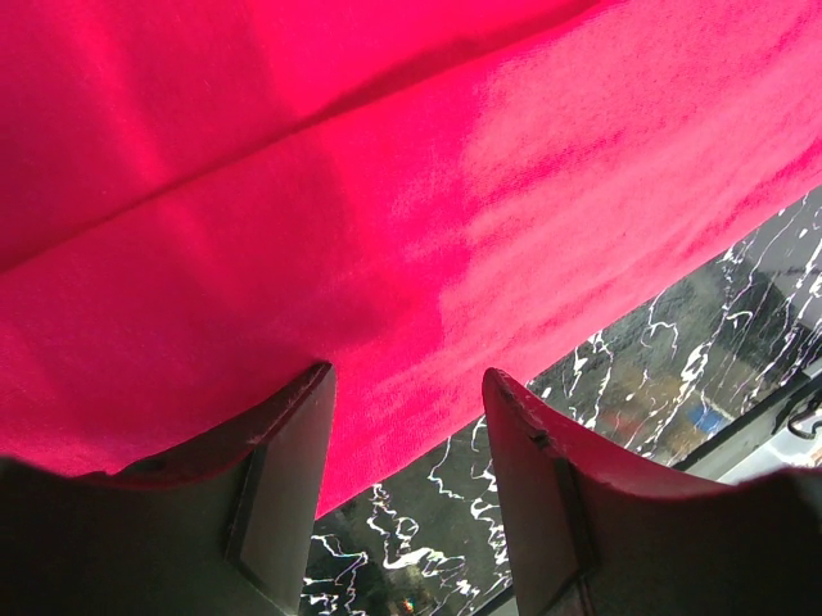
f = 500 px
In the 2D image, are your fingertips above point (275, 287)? No.
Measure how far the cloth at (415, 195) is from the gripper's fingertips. 5.5cm.
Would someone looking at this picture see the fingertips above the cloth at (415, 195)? No.
